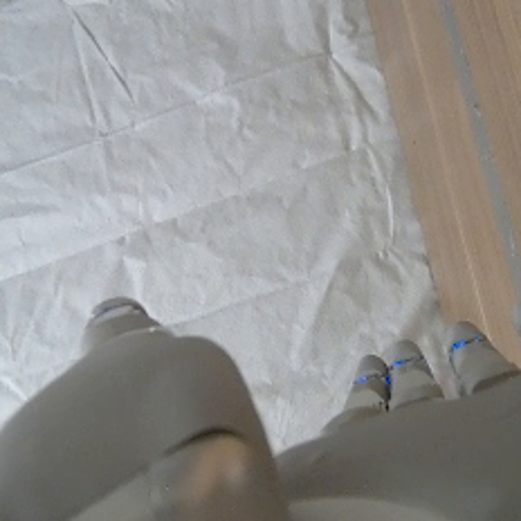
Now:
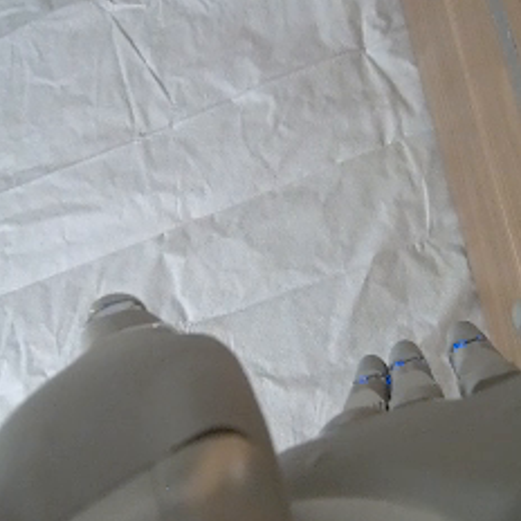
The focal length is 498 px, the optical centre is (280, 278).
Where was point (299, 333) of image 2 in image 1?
[261, 341]
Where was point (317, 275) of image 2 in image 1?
[280, 282]
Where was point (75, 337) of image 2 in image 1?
[30, 343]
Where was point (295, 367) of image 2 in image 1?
[256, 375]
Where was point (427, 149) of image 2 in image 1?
[392, 157]
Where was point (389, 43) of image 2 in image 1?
[355, 49]
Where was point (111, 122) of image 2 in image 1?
[71, 120]
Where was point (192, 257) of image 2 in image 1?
[153, 261]
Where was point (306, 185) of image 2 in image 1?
[270, 190]
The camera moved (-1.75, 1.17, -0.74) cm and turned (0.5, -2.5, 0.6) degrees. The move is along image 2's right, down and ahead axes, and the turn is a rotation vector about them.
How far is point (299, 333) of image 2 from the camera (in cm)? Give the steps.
In image 1: (261, 341)
Lens distortion: small, but non-square pixels can throw off triangulation
Depth ≈ 55.4 cm
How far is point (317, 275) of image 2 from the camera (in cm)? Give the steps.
In image 1: (280, 282)
Lens distortion: small
With the camera's turn undone = (280, 282) rotated by (-0.5, 2.5, -0.6) degrees = (302, 286)
Parallax in x = 302 − 317 = -15 px
Pixels from centre = 302 − 280 = 22 px
Depth = (focal length × move right − pixels from centre × move ahead) / parallax = (498 × (-1.75) − 22 × (-0.74)) / (-15) = (-871.5 − (-16.28)) / (-15) = -855.22 / (-15) = 57.0 cm
